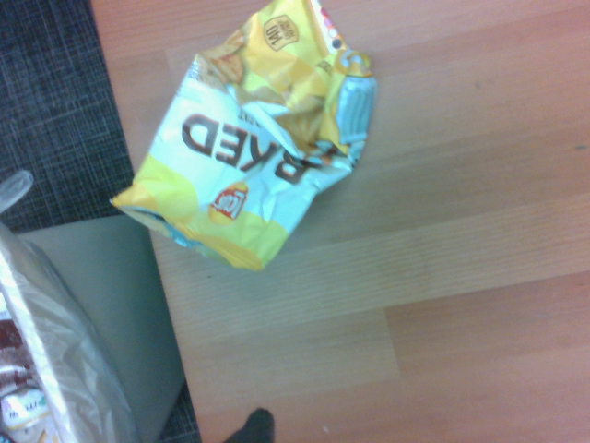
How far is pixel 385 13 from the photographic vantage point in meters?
0.319

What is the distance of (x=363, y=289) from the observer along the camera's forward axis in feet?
1.059

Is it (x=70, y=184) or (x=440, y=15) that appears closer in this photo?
(x=440, y=15)

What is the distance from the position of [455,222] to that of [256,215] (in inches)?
4.61

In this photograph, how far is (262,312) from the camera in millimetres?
329

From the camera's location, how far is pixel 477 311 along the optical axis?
0.319 m

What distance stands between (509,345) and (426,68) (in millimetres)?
163

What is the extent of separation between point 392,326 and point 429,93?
5.26 inches

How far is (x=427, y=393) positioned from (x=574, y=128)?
0.169 meters

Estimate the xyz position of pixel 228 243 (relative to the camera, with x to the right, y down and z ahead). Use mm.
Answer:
(-33, 13, 274)

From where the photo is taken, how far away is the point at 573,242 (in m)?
0.312

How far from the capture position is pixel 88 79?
85.4 centimetres

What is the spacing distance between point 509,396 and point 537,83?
0.176 metres

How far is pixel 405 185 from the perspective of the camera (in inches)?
12.48

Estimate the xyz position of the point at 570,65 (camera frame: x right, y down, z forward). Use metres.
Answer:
(0.149, -0.082, 0.306)

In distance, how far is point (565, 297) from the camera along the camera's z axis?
0.315 metres

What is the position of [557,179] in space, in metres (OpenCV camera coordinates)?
(0.144, -0.020, 0.310)

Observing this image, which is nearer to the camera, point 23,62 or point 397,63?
point 397,63

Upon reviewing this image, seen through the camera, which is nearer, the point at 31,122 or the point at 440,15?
the point at 440,15

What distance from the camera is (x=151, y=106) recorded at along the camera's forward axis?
1.099ft

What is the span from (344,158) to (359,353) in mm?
115
